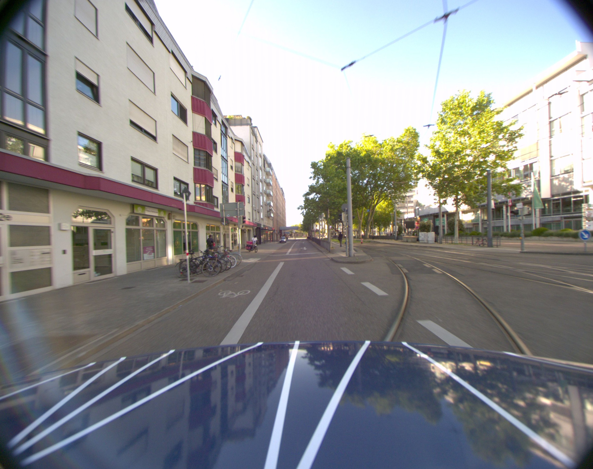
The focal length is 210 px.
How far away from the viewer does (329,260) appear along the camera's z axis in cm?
1508

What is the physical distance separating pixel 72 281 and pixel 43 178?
12.2 ft

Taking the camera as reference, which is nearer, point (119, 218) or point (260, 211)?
point (119, 218)

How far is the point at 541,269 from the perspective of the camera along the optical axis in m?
9.92

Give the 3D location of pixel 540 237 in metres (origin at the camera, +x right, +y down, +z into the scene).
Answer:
(32.00, 0.12, 27.47)

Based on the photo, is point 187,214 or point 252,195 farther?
point 252,195

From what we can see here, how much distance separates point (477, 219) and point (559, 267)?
4703cm

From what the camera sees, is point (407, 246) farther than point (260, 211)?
No

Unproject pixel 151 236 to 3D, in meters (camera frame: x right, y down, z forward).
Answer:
(-8.90, 0.00, 12.69)

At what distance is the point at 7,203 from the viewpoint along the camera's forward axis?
585 cm

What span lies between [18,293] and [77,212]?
10.8 ft

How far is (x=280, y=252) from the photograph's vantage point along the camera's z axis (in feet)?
72.9

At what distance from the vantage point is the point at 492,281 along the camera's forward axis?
7.63m

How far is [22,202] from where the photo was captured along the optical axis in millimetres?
6119

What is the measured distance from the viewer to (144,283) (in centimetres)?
810

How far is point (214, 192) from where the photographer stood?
19.9 m

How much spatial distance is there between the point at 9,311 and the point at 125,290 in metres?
2.32

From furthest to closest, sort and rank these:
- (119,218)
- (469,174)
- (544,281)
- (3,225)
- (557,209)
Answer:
(557,209)
(469,174)
(119,218)
(544,281)
(3,225)

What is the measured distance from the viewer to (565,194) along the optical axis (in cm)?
3243

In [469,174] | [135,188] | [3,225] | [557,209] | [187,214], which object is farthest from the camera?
[557,209]

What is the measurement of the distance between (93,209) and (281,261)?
386 inches

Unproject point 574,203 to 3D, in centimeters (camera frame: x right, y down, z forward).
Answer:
(4716, -575, 3547)

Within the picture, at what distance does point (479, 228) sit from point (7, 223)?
6558 centimetres
